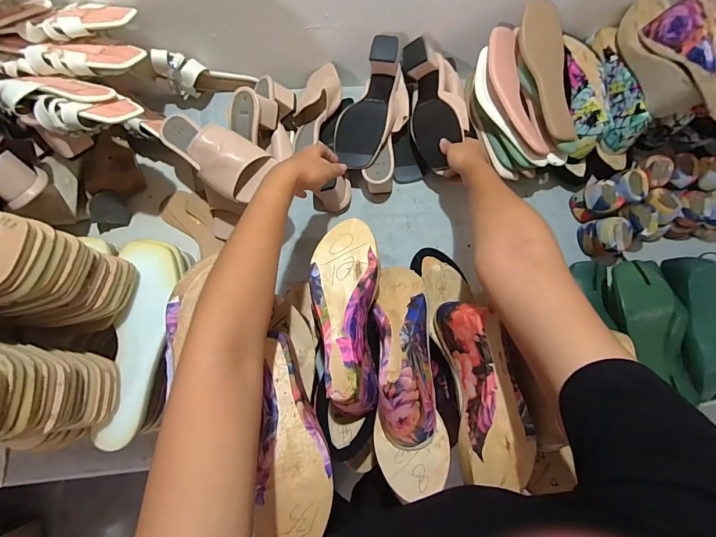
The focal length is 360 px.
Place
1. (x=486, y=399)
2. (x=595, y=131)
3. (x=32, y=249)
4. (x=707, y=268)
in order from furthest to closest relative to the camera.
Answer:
1. (x=595, y=131)
2. (x=707, y=268)
3. (x=486, y=399)
4. (x=32, y=249)

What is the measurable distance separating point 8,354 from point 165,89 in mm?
568

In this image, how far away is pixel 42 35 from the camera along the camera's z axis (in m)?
0.519

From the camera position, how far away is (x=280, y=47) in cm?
67.8

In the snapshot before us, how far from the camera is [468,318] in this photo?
41.8 centimetres

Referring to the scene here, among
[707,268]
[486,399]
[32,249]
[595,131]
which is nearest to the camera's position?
[32,249]

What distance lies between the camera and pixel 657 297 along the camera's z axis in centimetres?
54.1

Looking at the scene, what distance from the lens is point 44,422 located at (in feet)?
1.069

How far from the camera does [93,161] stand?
2.124ft

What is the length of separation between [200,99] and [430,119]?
0.466 m

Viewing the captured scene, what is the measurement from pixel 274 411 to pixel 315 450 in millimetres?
56

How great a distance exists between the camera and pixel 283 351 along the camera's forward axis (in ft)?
1.297

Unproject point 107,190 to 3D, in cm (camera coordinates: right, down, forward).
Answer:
(-42.1, -13.1, 61.3)

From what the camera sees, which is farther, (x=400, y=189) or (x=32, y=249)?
(x=400, y=189)

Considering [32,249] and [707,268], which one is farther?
[707,268]

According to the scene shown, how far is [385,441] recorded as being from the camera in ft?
1.346

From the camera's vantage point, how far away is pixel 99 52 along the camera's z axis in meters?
0.539

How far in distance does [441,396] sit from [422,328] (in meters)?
0.133

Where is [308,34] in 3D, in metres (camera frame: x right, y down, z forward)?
(-0.089, -0.423, 0.659)

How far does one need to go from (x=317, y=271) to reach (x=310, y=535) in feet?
0.865

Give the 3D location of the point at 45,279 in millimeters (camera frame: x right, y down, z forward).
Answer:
(-282, 10, 329)

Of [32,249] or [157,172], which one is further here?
[157,172]

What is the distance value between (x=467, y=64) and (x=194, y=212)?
0.617 metres
